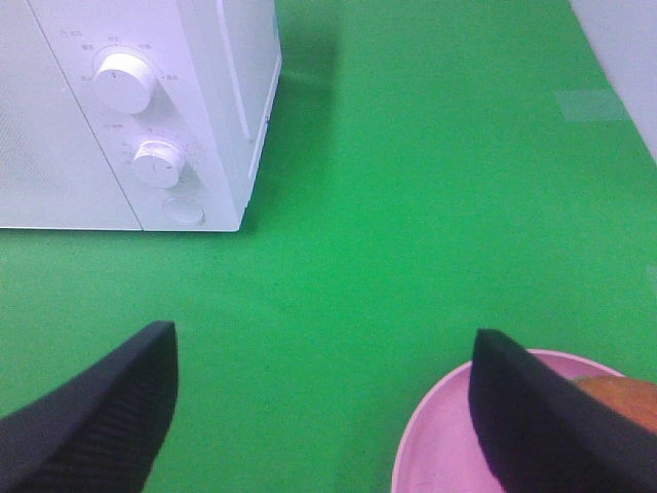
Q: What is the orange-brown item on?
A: The orange-brown item is on a pink plate.
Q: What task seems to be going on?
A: The gripper seems to be picking up or placing an item at the plate.
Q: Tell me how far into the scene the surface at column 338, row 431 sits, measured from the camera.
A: ~37.4 cm
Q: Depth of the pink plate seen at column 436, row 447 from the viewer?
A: ~35.4 cm
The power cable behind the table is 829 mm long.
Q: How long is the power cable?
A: 829 mm
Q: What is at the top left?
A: It is a white, box-like appliance with round knobs on its front.
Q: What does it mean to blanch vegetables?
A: Boil briefly, then cool in ice water
